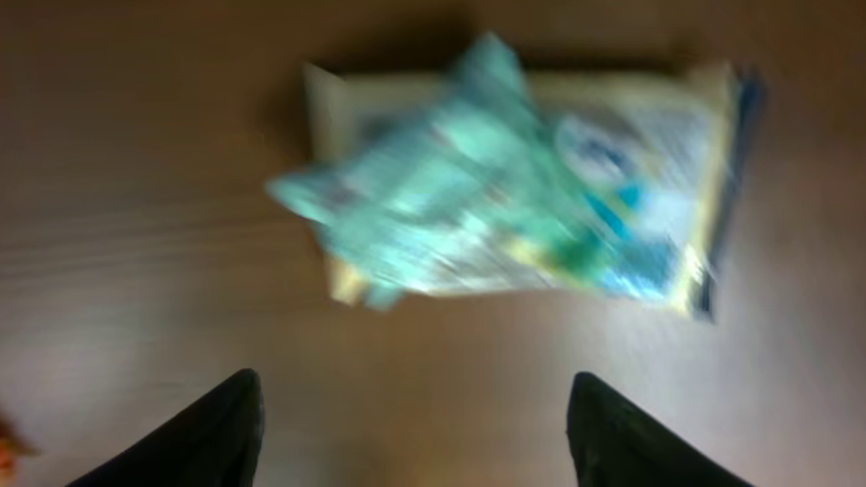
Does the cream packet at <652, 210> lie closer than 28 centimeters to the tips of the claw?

yes

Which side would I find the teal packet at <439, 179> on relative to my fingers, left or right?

right

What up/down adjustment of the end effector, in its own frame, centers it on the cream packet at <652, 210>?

down by 2.7 centimeters

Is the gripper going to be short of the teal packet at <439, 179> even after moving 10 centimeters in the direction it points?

yes

